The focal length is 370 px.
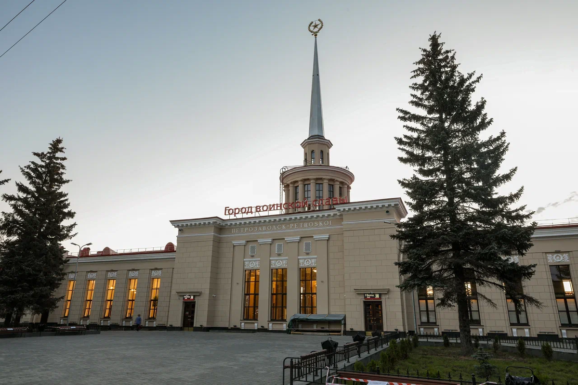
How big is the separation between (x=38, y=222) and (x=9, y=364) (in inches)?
802

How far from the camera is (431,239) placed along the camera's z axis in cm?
1850

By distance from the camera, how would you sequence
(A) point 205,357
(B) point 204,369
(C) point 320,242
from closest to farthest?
(B) point 204,369 → (A) point 205,357 → (C) point 320,242

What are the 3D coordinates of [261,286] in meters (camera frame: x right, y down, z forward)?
(-2.59, 8.96, 35.28)

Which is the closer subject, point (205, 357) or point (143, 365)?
point (143, 365)

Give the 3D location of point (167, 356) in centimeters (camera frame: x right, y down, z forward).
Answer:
(-524, 708, 1597)

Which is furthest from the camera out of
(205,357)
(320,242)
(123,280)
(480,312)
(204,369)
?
(123,280)

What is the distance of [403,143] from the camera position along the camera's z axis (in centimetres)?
2053

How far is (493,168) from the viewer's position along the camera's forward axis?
60.3ft

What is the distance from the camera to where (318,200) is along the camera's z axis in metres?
37.4

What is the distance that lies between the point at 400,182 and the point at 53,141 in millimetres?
31230

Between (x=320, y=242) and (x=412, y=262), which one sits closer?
(x=412, y=262)

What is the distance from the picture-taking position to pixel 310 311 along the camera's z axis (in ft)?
108

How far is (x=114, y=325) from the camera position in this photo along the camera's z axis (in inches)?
1593

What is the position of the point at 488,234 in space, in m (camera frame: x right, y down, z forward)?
(9.64, 2.01, 17.91)

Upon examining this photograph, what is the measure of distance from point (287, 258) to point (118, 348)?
18.0 metres

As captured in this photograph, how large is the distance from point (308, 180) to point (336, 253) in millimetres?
13014

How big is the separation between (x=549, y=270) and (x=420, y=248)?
16.3 metres

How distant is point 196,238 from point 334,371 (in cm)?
2931

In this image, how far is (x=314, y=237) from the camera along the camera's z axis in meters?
34.3

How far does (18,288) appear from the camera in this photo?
2908 cm

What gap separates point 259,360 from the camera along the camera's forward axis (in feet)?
49.4

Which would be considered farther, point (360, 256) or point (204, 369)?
point (360, 256)
